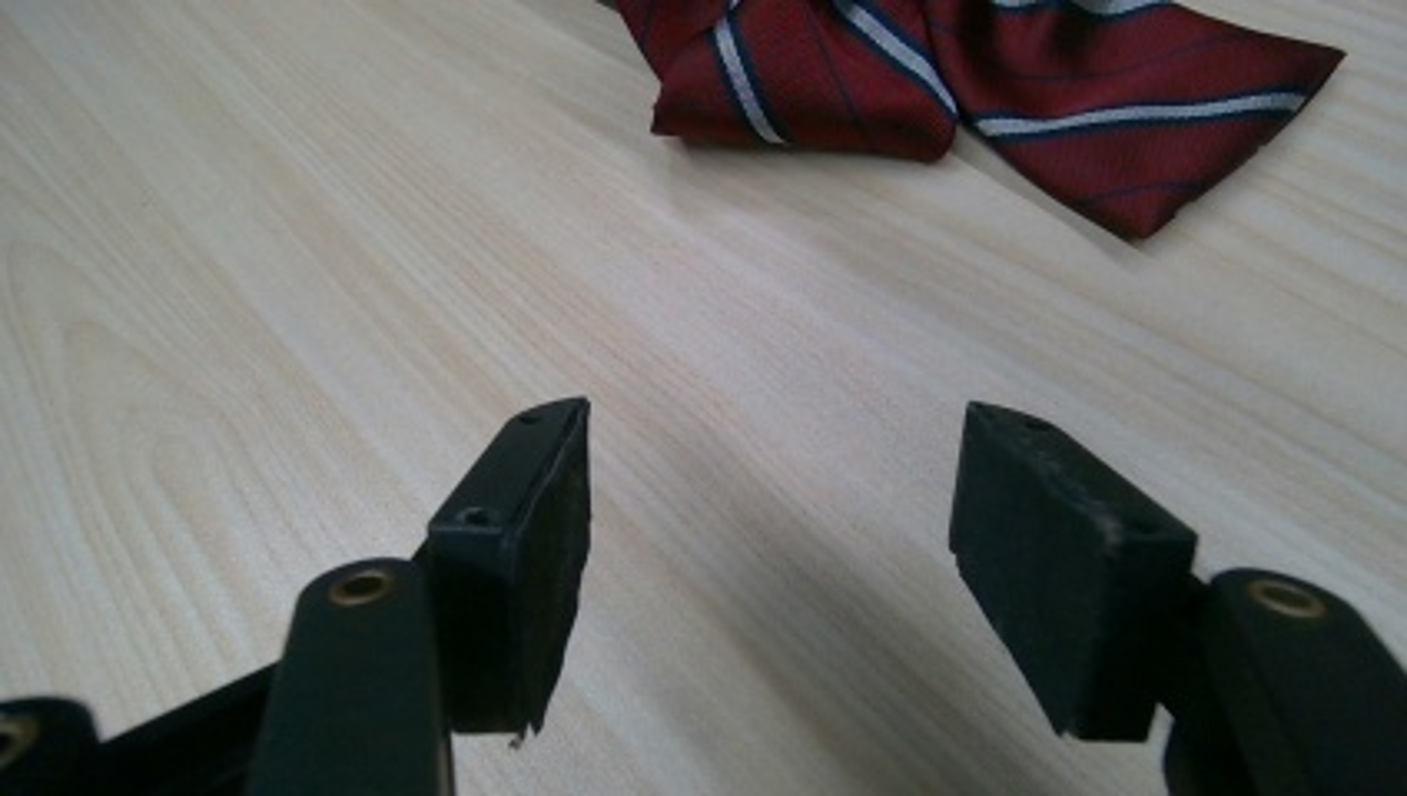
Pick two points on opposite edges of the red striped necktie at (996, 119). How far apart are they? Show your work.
Real span: about 12.9 cm
Endpoints: (655, 119), (1285, 119)
Apparent span = 1285 - 655 = 630 px
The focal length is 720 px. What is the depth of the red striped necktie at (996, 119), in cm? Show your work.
Depth = focal length * real span / apparent span = 720 * 12.9 / 630 = 14.7 cm
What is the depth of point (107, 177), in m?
0.21
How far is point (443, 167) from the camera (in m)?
0.19
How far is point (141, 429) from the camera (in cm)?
16.8
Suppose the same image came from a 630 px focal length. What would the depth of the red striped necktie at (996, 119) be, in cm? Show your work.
Depth = focal length * real span / apparent span = 630 * 12.9 / 630 = 12.9 cm
